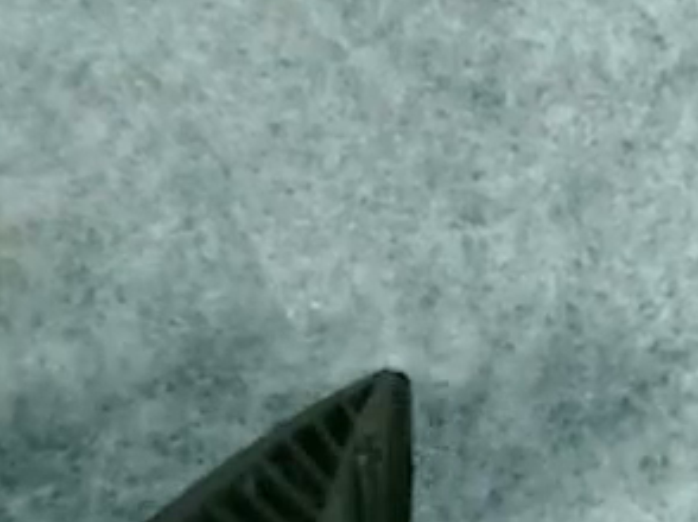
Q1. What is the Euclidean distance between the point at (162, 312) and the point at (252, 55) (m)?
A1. 0.037

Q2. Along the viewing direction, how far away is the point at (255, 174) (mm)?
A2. 144

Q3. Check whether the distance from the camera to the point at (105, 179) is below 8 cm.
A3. No.

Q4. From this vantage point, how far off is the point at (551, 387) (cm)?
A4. 14.1

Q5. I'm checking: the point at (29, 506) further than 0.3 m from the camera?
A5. No.

